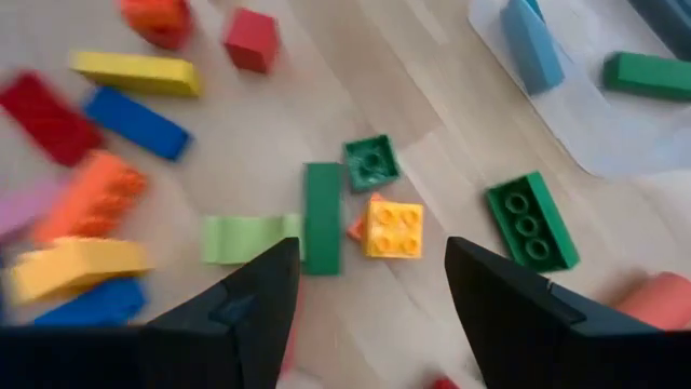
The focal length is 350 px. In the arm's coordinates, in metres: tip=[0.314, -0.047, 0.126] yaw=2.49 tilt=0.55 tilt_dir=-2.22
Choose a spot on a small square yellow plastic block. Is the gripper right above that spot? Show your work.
Small square yellow plastic block: pixel (392, 241)
Spot straight below the gripper: (362, 260)
Gap right in the image ≈ 0.016 m
Gap up in the image ≈ 0.011 m
Image right, in the arm's axes = (cos(yaw), sin(yaw)) = (cos(2.49), sin(2.49)) = (-0.795, 0.606)
Image up, in the arm's axes = (-sin(yaw), cos(yaw)) = (-0.606, -0.795)
Move = gap right × image right + gap up × image up = 0.016 × (-0.795, 0.606) + 0.011 × (-0.606, -0.795) = (-0.019, 0.001) m
Goal = tip + move = (0.314, -0.047) + (-0.019, 0.001) = (0.295, -0.046) m
Distance to move = √((-0.019)² + 0.001²) = 0.019 m
Lined up (within 0.02 m)? 0.019 < 0.02, so yes
